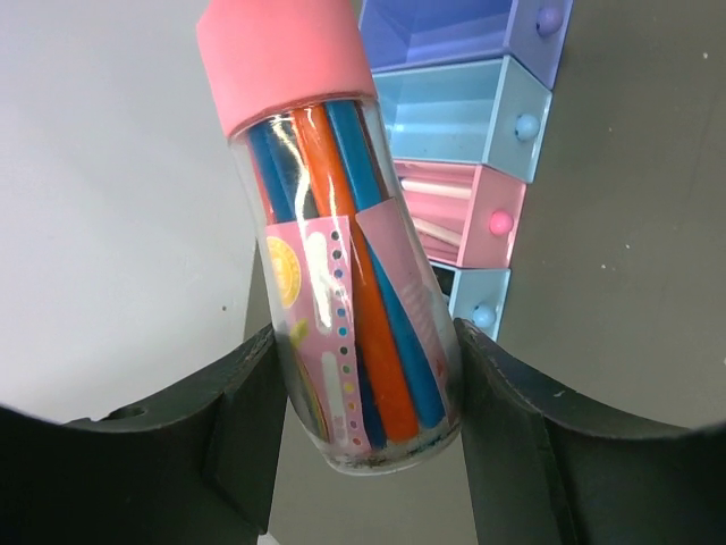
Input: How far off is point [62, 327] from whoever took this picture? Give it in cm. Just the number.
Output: 51.2
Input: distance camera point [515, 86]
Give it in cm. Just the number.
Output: 31.5
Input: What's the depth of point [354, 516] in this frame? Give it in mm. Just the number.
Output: 499
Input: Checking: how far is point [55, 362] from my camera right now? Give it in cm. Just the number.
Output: 51.4
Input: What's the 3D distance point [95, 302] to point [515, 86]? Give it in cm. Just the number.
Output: 51.4
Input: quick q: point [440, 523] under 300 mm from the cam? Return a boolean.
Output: false
